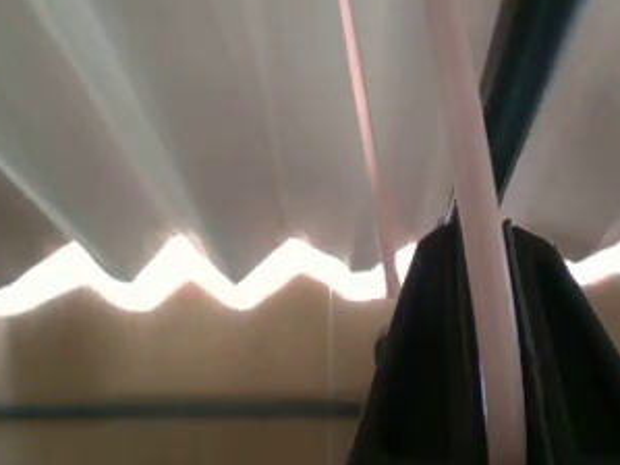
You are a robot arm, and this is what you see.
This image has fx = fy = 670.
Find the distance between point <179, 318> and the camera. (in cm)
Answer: 104.9
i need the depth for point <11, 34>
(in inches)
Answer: 24.8
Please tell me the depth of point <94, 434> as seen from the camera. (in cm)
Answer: 99.4
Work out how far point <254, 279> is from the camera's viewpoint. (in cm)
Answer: 106.9
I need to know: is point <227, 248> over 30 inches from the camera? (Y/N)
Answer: Y
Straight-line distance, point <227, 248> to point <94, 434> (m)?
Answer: 0.316
